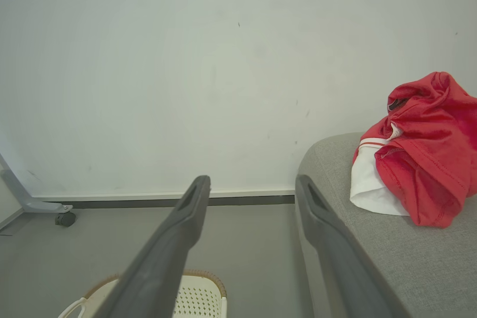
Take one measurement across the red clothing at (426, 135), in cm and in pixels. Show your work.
Physical size: about 17.1 cm
Endpoints: (390, 94), (476, 192)
Size in pixels = sqrt((476 - 390)^2 + (192 - 94)^2) = 130 px
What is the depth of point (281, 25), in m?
0.524
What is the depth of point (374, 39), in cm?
52.6
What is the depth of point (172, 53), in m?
0.567
